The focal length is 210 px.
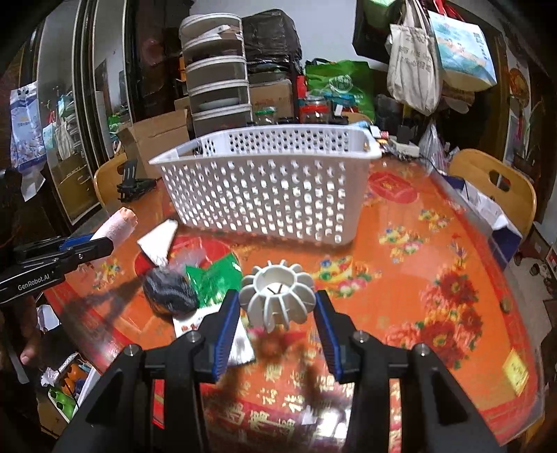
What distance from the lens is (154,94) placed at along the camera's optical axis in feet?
3.241

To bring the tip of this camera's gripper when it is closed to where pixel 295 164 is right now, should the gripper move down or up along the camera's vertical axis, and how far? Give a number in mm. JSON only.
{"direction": "up", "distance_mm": 110}

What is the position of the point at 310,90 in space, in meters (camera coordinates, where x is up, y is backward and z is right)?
(0.858, -1.007, 0.201)

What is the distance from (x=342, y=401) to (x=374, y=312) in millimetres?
93

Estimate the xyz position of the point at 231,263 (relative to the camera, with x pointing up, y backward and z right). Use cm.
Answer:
(-2.7, -24.0, -5.0)

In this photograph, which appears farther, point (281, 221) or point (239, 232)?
point (239, 232)

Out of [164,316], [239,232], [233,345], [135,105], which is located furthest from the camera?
[135,105]

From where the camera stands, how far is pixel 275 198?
0.780ft

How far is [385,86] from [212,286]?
1.410 m

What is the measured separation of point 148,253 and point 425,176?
2.093ft

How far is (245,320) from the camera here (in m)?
0.197

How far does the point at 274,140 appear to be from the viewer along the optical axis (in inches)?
15.40

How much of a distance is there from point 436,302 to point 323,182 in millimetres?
182

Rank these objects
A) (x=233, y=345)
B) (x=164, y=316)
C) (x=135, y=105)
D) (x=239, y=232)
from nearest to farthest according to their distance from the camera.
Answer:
(x=233, y=345) < (x=164, y=316) < (x=239, y=232) < (x=135, y=105)

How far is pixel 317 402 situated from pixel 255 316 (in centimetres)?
9.5

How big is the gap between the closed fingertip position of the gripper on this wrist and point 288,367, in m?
0.076

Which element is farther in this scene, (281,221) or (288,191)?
(281,221)

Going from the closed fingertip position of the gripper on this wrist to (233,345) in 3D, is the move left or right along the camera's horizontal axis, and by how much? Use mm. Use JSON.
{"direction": "left", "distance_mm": 36}

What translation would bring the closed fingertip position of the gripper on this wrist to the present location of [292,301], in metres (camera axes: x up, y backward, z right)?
(0.003, 0.018, 0.008)

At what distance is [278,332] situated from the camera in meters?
0.185

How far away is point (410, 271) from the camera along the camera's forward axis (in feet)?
0.723

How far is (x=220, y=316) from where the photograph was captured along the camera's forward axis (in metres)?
0.089

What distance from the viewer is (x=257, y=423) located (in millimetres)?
117

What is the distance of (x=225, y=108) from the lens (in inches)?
25.78

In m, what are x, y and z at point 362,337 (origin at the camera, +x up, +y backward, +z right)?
(-0.037, -0.069, 0.032)

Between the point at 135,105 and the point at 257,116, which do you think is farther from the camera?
the point at 135,105

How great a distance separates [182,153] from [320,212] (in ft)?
0.839
